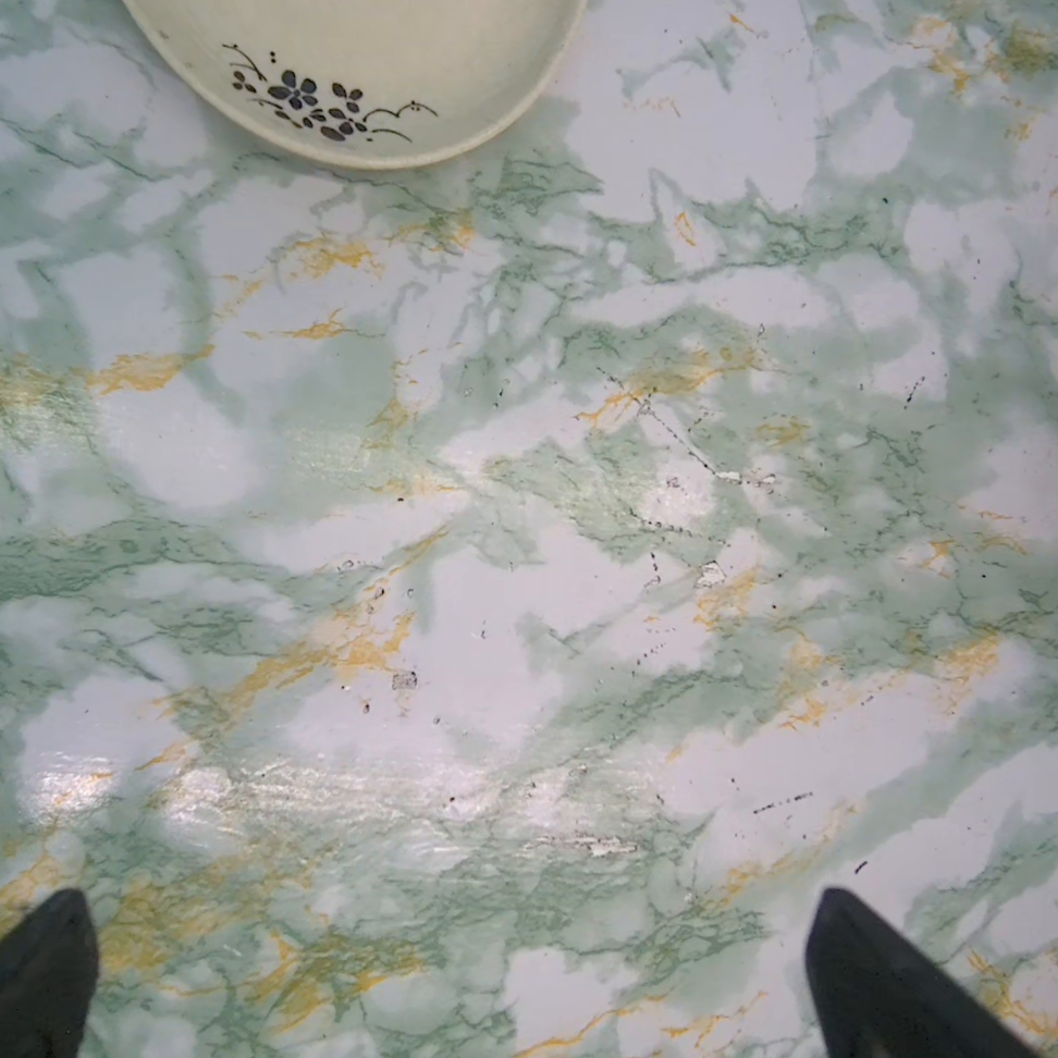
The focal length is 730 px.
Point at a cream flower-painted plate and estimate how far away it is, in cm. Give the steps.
Position in the image: (352, 14)
Edge pixels: (145, 36), (569, 36)
Apparent size = 569 - 145 = 424 px
Actual size ≈ 13.1 cm
Depth = focal length * actual size / apparent size = 730 * 13.1 / 424 = 22.6 cm
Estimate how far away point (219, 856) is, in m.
0.242
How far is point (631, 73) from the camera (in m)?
0.256
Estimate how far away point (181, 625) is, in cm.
23.3
